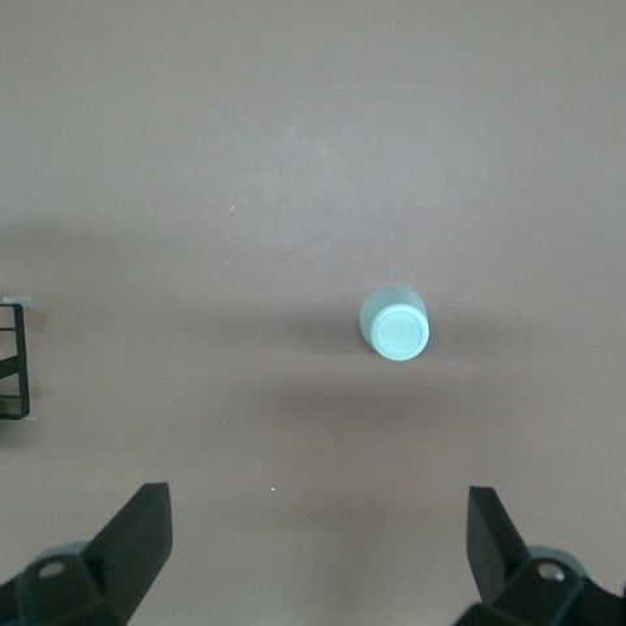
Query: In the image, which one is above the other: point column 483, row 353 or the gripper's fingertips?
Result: point column 483, row 353
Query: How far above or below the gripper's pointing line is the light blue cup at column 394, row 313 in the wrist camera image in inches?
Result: 0.9 inches up
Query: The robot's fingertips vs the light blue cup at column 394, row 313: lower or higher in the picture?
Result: lower
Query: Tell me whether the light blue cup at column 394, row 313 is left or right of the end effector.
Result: right
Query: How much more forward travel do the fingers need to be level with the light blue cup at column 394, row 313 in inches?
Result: 12.7 inches
